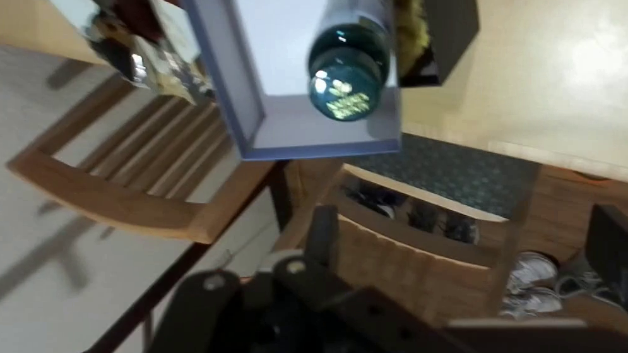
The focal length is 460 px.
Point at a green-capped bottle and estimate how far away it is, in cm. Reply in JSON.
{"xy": [349, 54], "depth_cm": 24.1}
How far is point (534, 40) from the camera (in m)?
0.415
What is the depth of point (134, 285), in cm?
133.2
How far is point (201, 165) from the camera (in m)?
0.822
